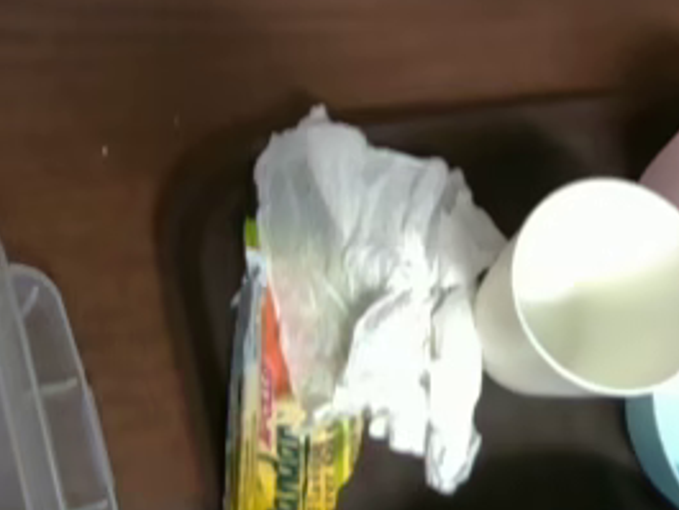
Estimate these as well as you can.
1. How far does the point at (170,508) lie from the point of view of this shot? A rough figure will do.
The camera is 0.32 metres from the point at (170,508).
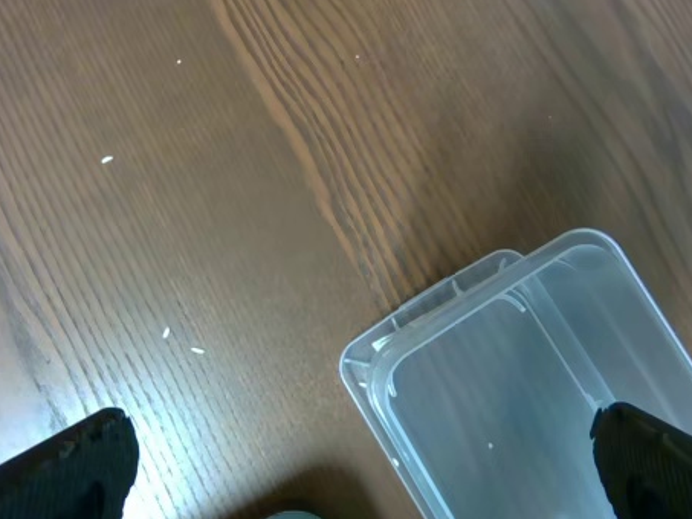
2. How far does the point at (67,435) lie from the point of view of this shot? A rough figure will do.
The camera is 0.08 metres from the point at (67,435).
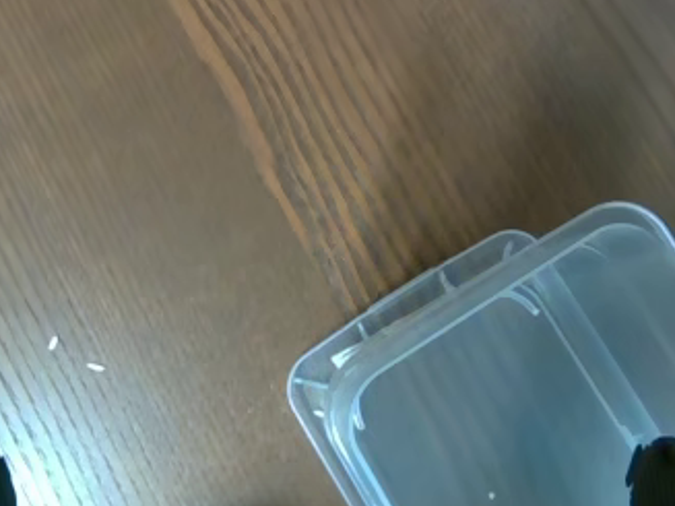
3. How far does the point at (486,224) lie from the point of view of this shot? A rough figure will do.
The camera is 0.34 metres from the point at (486,224).
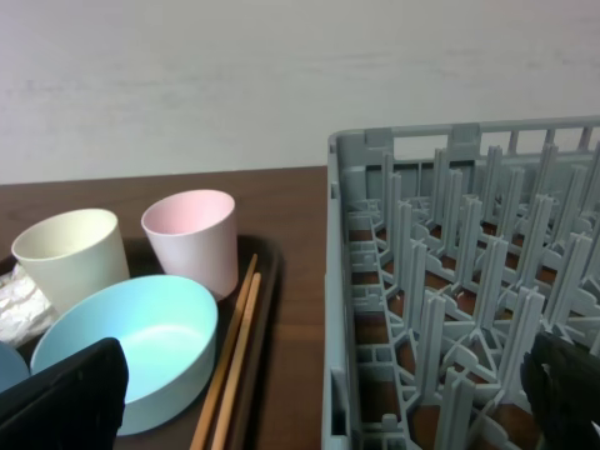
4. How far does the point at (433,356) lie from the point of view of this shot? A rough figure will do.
The camera is 0.24 metres from the point at (433,356).
